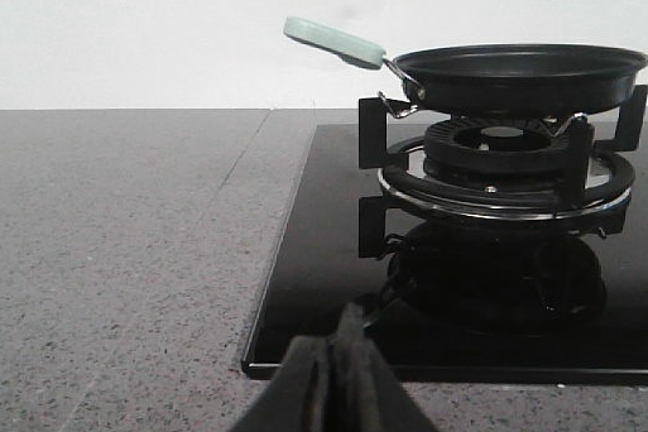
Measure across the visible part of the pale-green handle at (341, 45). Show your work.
Physical size ≈ 6.2 cm
Endpoints: (285, 25), (383, 60)
Size in the image = √((383 − 285)² + (60 − 25)²) = 104 px
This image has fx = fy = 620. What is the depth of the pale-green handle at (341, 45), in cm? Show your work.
Distance = focal length × physical size / size in the image = 620 × 6.2 / 104 = 37.0 cm
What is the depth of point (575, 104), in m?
0.358
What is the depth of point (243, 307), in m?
0.302
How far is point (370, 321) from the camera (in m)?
0.282
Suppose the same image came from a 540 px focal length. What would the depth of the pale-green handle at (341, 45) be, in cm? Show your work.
Distance = focal length × physical size / size in the image = 540 × 6.2 / 104 = 32.2 cm
